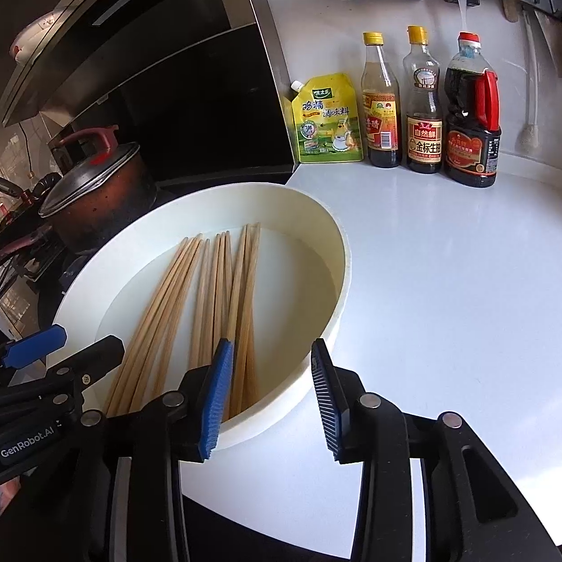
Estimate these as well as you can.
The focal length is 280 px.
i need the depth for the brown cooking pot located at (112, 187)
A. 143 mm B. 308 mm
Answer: B. 308 mm
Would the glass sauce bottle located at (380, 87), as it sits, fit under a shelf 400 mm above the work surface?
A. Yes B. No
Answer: A. Yes
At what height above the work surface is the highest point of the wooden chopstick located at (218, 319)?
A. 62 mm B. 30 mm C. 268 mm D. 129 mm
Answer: B. 30 mm
